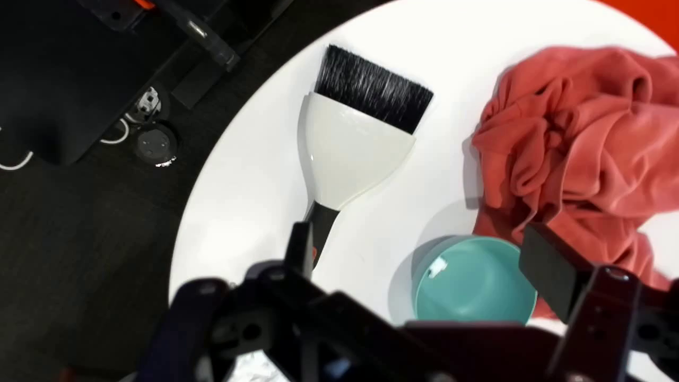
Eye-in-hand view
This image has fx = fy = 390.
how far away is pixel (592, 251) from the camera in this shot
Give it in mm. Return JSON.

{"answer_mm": 523}

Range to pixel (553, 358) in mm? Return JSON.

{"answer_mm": 75}

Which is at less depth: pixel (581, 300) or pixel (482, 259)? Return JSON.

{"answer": "pixel (581, 300)"}

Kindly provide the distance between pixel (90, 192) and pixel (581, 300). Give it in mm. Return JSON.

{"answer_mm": 1400}

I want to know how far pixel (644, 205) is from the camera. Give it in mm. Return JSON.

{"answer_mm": 514}

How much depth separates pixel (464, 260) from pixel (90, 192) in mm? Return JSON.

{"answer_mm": 644}

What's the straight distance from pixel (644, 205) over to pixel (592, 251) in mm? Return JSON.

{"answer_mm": 90}

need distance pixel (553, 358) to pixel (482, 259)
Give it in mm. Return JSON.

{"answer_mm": 518}

